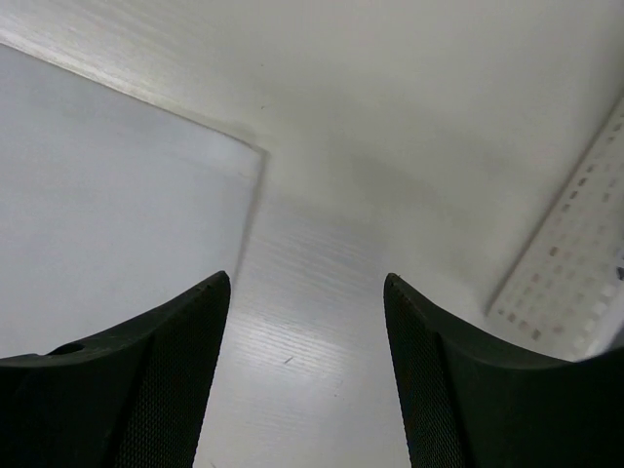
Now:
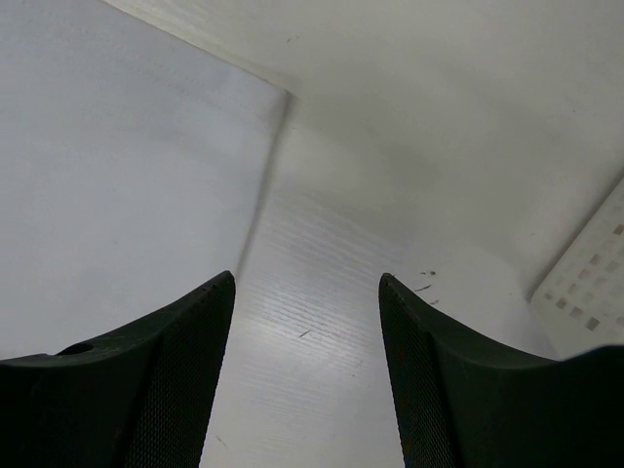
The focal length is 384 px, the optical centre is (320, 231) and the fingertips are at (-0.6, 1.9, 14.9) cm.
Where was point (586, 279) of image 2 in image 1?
[530, 295]
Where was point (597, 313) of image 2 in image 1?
[538, 325]
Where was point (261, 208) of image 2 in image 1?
[245, 250]
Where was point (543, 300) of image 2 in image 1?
[497, 315]
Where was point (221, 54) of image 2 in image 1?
[203, 121]
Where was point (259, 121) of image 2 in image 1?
[240, 176]
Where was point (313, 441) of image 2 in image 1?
[301, 460]
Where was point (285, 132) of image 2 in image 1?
[263, 184]
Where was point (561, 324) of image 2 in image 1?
[512, 335]
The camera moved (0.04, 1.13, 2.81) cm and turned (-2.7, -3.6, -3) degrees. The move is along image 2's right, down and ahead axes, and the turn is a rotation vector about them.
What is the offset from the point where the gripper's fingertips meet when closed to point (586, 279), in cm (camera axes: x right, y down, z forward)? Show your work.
In image 1: (530, 295)
Lens distortion: small
Corrected for the turn = (530, 295) rotated by (2.7, 3.6, 3) degrees = (557, 290)
Shift in x = 557 − 586 = -29 px
Pixels from centre = 557 − 320 = 237 px
Depth = (focal length × move right − pixels from centre × move ahead) / shift = (384 × 0.04 − 237 × 2.81) / (-29) = (15.36 − 665.97) / (-29) = -650.61 / (-29) = 22.4 cm
Right of the camera ≈ 15.7 cm
Down from the camera ≈ 2.8 cm
Offset = (right, down, depth) − fingertips = (15.7, 2.8, 22.4) − (-0.6, 1.9, 14.9) = (16.3, 0.9, 7.5) cm
Would closing now pinch that exact spot? no
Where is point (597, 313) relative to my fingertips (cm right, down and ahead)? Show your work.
In image 1: (538, 325)
Lens distortion: small
Corrected for the turn = (538, 325) rotated by (2.7, 3.6, 3) degrees = (563, 321)
Shift in x = 563 − 597 = -34 px
Pixels from centre = 563 − 320 = 243 px
Depth = (focal length × move right − pixels from centre × move ahead) / shift = (384 × 0.04 − 243 × 2.81) / (-34) = (15.36 − 682.83) / (-34) = -667.47 / (-34) = 19.6 cm
Right of the camera ≈ 14.3 cm
Down from the camera ≈ 4.3 cm
Offset = (right, down, depth) − fingertips = (14.3, 4.3, 19.6) − (-0.6, 1.9, 14.9) = (14.9, 2.4, 4.7) cm
Would closing now pinch that exact spot? no
